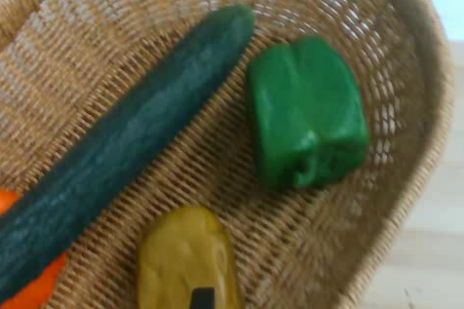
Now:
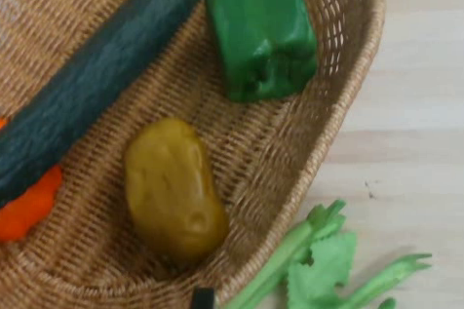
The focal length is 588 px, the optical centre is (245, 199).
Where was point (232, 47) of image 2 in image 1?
[273, 136]
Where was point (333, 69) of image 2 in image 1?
[381, 159]
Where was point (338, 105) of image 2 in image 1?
[391, 222]
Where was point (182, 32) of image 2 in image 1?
[215, 98]
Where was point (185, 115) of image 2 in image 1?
[209, 193]
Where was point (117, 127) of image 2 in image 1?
[133, 199]
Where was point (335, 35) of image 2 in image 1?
[385, 119]
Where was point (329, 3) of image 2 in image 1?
[382, 82]
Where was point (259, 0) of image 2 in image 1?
[307, 84]
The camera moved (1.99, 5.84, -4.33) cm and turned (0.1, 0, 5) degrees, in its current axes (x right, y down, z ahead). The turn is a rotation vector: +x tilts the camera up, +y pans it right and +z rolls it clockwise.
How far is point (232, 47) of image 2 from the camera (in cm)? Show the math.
Same point in image 1: (273, 136)
Lens distortion: small
Corrected for the turn = (273, 136) rotated by (-0.1, 0, -5) degrees = (267, 135)
Shift in y = 135 - 47 = 88 px
Pixels from centre = 135 - 199 = -64 px
Depth = (focal length * move down - pixels from centre * move ahead) / shift = (588 * 5.84 - (-64) * (-4.33)) / 88 = (3433.92 - 277.12) / 88 = 3156.8 / 88 = 35.9 cm
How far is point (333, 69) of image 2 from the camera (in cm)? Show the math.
Same point in image 1: (381, 159)
Lens distortion: small
Corrected for the turn = (381, 159) rotated by (-0.1, 0, -5) degrees = (377, 148)
Shift in y = 148 - 69 = 79 px
Pixels from centre = 148 - 199 = -51 px
Depth = (focal length * move down - pixels from centre * move ahead) / shift = (588 * 5.84 - (-51) * (-4.33)) / 79 = (3433.92 - 220.83) / 79 = 3213.09 / 79 = 40.7 cm
